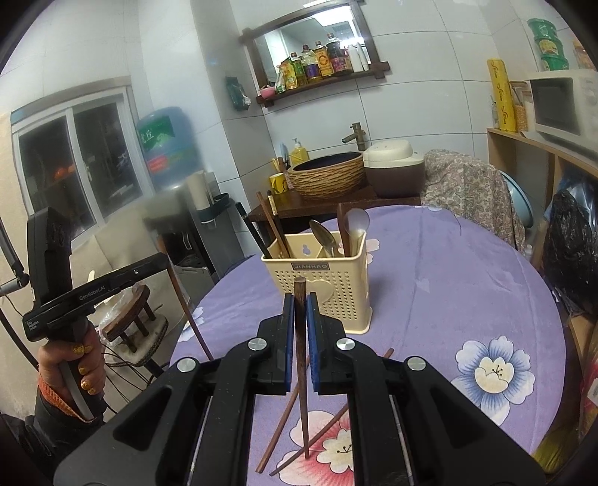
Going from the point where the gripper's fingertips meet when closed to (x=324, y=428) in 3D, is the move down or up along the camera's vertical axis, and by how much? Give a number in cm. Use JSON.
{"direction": "down", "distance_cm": 20.0}

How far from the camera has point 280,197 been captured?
1.213 meters

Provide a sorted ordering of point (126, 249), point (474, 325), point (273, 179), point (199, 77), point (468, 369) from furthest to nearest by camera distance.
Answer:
point (273, 179), point (126, 249), point (199, 77), point (474, 325), point (468, 369)

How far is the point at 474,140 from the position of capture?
884 millimetres

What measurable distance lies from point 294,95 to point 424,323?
1.294m

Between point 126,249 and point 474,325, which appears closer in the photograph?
point 474,325

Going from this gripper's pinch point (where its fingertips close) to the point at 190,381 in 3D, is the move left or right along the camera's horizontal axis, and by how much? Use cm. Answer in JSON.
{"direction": "left", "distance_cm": 3.3}

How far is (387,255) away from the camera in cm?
49.9

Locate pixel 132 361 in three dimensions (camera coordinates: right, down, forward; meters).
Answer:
(-0.554, 0.399, 0.534)

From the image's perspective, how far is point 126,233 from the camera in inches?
37.53

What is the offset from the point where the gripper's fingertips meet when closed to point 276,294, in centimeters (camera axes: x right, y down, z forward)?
(-5.3, 7.9, 36.4)

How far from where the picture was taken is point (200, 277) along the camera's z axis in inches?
44.65

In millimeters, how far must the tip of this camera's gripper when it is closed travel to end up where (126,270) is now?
164

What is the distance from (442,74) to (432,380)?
134.8 cm

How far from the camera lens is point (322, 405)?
25.0 centimetres

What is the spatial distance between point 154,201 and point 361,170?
996mm

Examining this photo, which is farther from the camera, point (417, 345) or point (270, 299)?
point (270, 299)

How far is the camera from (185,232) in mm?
1022

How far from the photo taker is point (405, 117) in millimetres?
990

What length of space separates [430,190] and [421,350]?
67.1 centimetres

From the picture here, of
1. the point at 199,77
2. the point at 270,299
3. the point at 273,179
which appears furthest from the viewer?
the point at 273,179

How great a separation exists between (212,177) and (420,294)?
1.096 m

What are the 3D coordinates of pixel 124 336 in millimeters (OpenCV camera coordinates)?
(-565, 305, 532)

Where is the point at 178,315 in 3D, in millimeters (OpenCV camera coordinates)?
(-735, 447, 1200)

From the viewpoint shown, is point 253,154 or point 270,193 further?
point 270,193

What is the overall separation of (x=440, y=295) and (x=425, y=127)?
102.5 cm

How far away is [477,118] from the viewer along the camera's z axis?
0.813m
